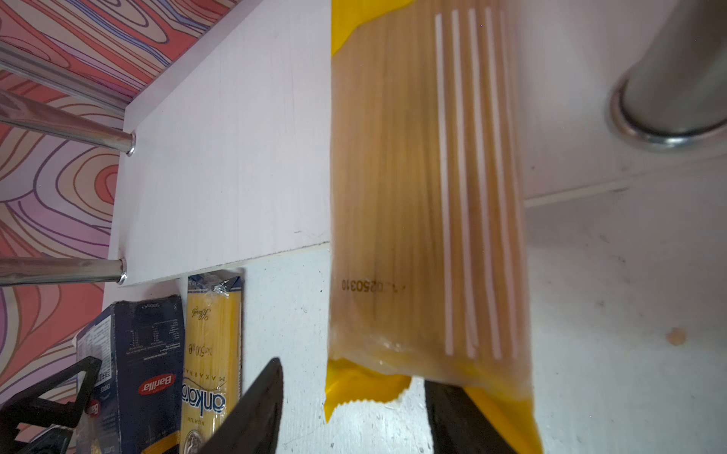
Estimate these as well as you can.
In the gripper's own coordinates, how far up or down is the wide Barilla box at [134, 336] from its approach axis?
down: 15.6cm
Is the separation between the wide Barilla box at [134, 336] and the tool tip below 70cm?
yes
